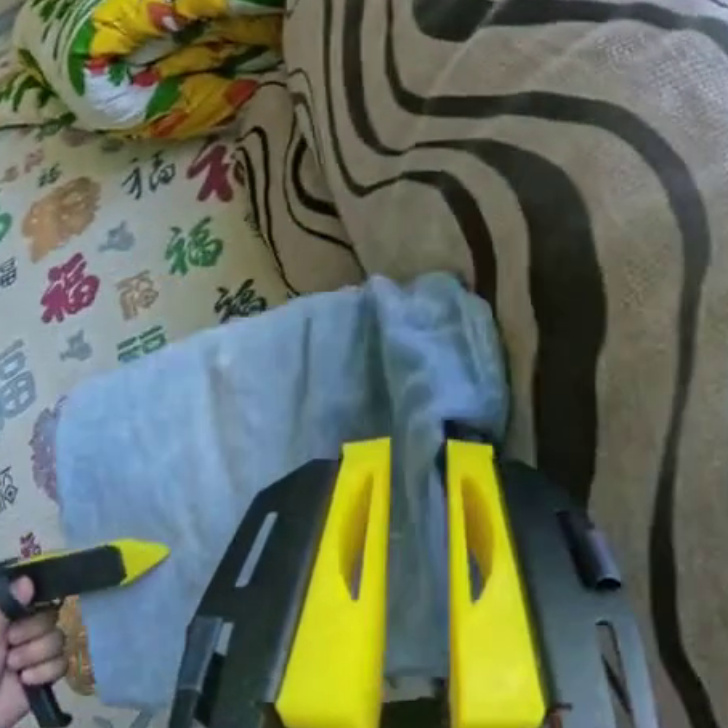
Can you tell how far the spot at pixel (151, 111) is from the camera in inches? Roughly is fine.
25

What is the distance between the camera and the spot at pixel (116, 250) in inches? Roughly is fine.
27

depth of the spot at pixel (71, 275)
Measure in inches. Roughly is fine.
27

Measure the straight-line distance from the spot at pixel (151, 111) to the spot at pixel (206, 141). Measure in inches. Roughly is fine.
6

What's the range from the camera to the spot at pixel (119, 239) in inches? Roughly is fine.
28

